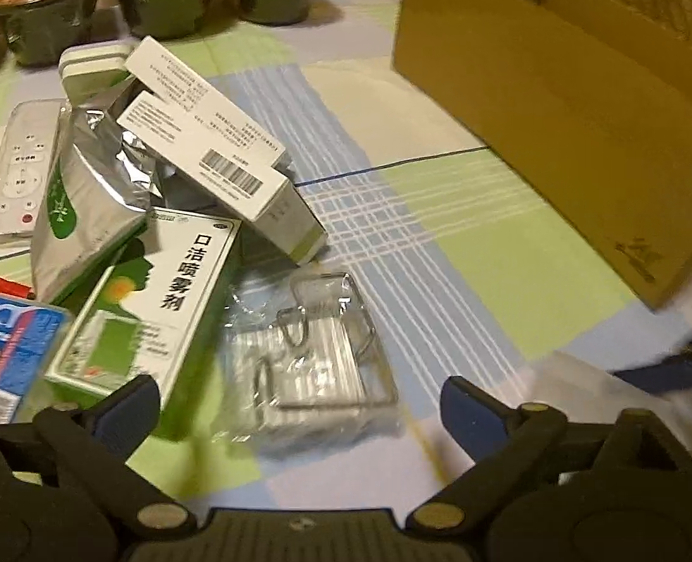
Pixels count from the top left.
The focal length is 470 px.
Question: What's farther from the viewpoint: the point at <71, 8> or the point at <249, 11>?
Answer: The point at <249, 11>

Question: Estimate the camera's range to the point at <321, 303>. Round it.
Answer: 23 centimetres

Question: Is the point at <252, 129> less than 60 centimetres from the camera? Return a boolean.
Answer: True

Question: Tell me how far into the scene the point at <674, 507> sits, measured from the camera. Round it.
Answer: 5 centimetres

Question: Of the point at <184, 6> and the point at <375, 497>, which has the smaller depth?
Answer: The point at <375, 497>

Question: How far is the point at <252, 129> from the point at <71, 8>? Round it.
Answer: 29 centimetres

